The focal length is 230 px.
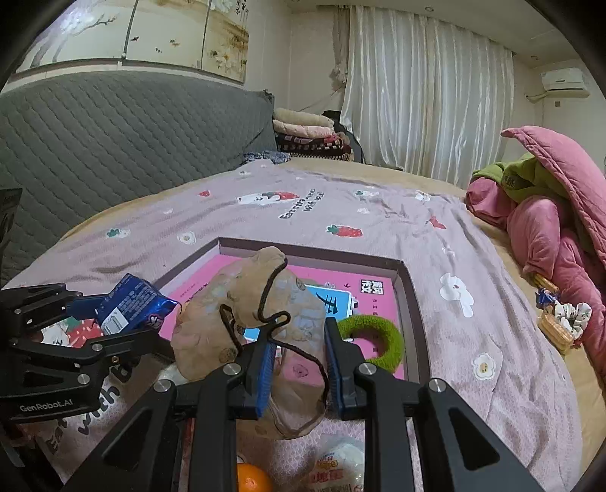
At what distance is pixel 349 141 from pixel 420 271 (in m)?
2.240

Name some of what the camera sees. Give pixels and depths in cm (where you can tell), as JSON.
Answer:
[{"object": "green ring", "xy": [373, 337]}, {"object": "grey headboard", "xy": [114, 144]}, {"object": "bagged snack", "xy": [339, 469]}, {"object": "beige drawstring pouch", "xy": [246, 326], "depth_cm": 9.3}]

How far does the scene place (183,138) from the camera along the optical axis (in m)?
0.852

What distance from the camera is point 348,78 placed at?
1979 mm

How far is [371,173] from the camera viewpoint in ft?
3.830

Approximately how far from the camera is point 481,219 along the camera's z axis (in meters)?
0.670

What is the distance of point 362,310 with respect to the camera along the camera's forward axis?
0.265 meters

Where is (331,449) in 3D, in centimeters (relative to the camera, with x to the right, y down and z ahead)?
(1.8, 11.0, 10.6)

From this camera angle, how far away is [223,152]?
1.139 meters

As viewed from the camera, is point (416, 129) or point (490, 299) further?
point (416, 129)

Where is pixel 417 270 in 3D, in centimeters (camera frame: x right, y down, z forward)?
(19.5, 0.9, 35.7)

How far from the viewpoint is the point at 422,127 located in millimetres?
2060

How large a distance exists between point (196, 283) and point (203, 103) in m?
1.121

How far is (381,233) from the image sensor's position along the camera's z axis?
19.18 inches

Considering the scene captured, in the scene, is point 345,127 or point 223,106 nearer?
point 223,106

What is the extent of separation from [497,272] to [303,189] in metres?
0.610

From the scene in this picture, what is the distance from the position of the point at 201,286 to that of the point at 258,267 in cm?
22.2

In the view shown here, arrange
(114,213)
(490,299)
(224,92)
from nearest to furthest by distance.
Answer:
(490,299), (114,213), (224,92)
